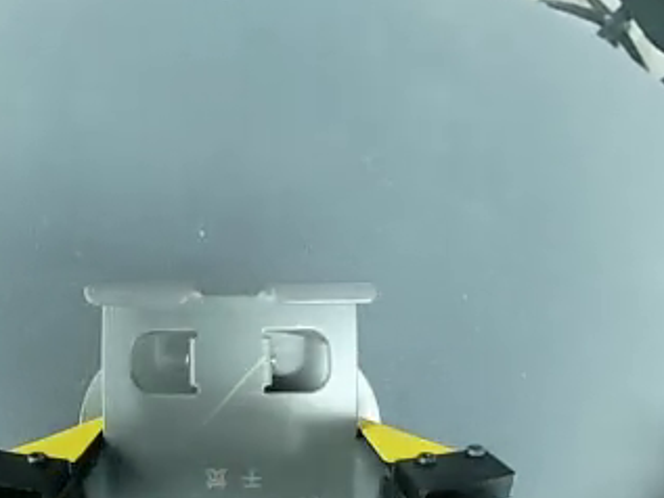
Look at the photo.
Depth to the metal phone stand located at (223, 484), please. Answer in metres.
0.098 meters

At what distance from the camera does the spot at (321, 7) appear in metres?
0.234 meters

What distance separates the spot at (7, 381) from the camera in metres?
0.151 meters

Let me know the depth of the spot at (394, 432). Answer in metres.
0.107 meters

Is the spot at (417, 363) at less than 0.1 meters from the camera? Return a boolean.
false

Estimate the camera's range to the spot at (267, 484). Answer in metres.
0.101 meters

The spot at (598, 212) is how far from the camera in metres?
0.242 meters

